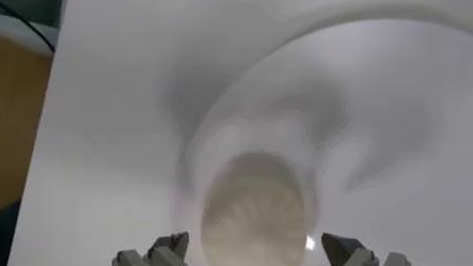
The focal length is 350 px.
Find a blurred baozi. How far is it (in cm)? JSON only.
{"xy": [254, 205], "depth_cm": 27.0}
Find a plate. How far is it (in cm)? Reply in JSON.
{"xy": [429, 151], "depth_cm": 27.2}
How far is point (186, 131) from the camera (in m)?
0.285
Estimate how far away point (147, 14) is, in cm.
28.2
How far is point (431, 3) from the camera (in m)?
0.273
